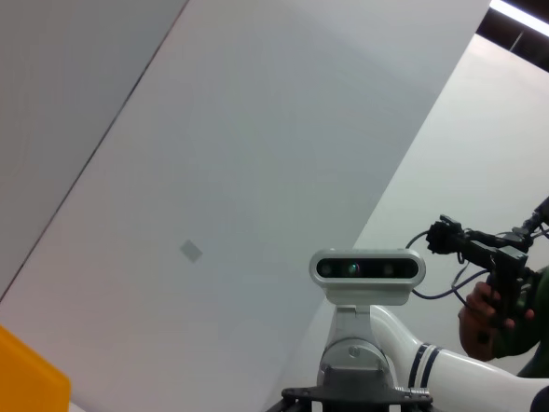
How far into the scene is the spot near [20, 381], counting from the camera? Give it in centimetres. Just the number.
51.5

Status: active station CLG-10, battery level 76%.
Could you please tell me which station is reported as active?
The active station is CLG-10.

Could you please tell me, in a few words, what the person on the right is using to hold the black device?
Their hand

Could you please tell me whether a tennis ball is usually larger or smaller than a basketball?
A tennis ball is usually smaller than a basketball.

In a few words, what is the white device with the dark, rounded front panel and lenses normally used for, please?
Capturing images

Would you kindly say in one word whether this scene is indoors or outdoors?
Indoors

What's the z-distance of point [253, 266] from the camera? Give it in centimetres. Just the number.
81.2

